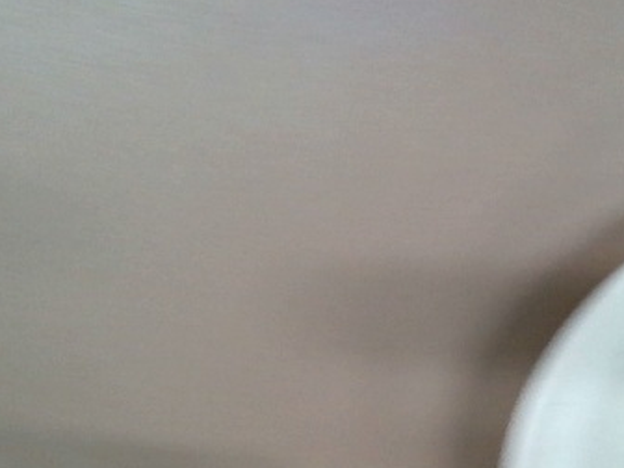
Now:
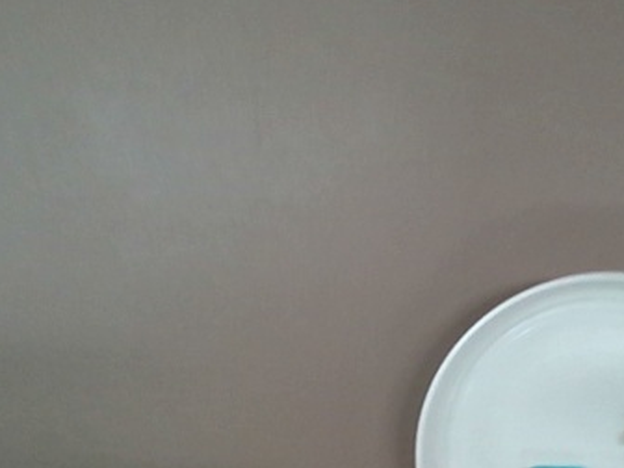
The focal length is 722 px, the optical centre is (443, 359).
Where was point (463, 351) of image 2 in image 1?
[609, 296]
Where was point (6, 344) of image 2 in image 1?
out of view
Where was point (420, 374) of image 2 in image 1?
[512, 325]
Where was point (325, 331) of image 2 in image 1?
[356, 235]
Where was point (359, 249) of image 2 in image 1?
[434, 93]
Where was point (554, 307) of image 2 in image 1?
out of view
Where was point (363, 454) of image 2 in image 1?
[397, 448]
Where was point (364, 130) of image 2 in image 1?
out of view
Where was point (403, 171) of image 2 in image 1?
out of view
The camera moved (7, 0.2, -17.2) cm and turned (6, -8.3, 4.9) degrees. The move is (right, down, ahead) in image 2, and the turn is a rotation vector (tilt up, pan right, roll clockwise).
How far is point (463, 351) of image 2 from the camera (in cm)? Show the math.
Same point in image 1: (609, 296)
Lens distortion: small
Corrected for the turn = (609, 296) rotated by (-6, 8.3, -4.9) degrees = (720, 352)
Parallax in x = 720 - 463 = 257 px
Pixels from centre = 720 - 443 = 277 px
Depth = (focal length * move right - pixels from centre * move ahead) / parallax = (722 * 7 - 277 * (-17.2)) / 257 = (5054 - (-4764.4)) / 257 = 9818.4 / 257 = 38.2 cm
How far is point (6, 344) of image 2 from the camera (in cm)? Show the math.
Same point in image 1: out of view, so can't triangulate
Depth by eye: about 41.9 cm
